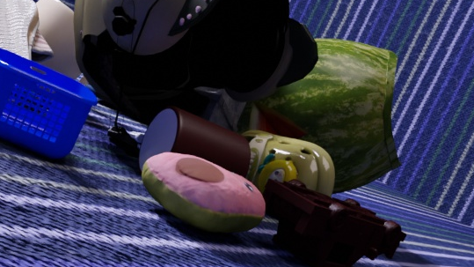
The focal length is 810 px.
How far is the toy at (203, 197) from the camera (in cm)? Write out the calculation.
Edges: (141, 167), (262, 220)
Physical size ≈ 10.8 cm
Size in pixels = sqrt((262 - 141)^2 + (220 - 167)^2) = 132 px
Distance = focal length * physical size / size in pixels = 810 * 10.8 / 132 = 66.3 cm
